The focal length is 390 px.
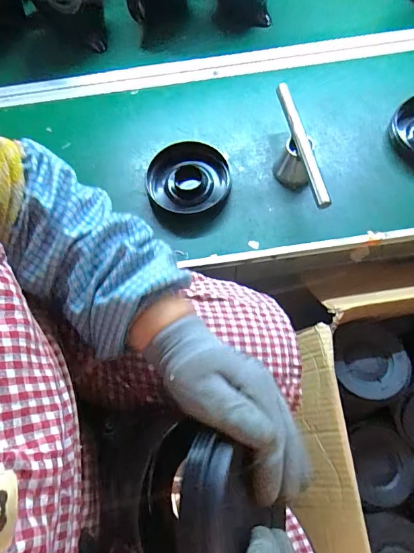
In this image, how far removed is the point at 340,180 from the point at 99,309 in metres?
0.43

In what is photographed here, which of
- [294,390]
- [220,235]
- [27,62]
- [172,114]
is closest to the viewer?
[294,390]

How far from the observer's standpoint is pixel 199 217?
565 mm

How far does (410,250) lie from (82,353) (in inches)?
22.22

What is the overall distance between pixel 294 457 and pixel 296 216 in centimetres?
35.7

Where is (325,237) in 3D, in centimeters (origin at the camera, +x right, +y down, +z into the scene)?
(16.4, -5.3, 53.6)

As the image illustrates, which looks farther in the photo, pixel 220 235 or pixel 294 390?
pixel 220 235

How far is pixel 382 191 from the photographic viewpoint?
1.877 ft

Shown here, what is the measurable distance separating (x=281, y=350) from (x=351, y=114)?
0.43 m

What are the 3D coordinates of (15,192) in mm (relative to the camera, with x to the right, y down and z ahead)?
(-149, -66, 303)

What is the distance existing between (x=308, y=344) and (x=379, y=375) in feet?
0.39

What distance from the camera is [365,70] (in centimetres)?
65.1

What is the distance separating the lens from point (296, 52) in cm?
66.0

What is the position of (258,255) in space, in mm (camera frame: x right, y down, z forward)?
(71, -28, 535)

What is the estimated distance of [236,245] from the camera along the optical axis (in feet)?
1.77

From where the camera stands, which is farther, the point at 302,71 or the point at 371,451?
the point at 302,71

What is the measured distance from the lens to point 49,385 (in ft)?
0.85

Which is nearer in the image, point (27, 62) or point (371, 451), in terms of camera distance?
point (371, 451)

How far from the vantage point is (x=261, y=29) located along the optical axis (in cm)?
69.8

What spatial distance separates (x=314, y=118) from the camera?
0.61 meters

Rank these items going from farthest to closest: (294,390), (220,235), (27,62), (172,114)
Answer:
(27,62)
(172,114)
(220,235)
(294,390)

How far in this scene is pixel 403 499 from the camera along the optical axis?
553 mm

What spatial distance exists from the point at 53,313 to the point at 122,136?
35.4 centimetres
